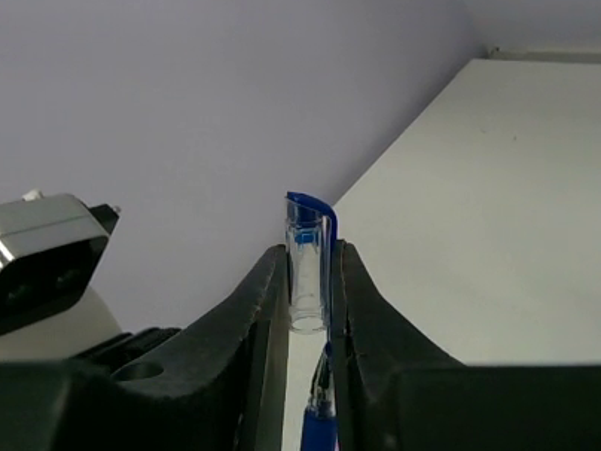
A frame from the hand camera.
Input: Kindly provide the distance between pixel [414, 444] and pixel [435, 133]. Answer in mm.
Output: 755
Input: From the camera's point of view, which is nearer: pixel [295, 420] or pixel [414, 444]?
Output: pixel [414, 444]
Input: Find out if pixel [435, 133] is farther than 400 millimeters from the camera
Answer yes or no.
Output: yes
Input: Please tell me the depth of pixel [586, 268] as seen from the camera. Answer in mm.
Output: 482
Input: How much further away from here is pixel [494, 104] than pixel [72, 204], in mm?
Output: 509
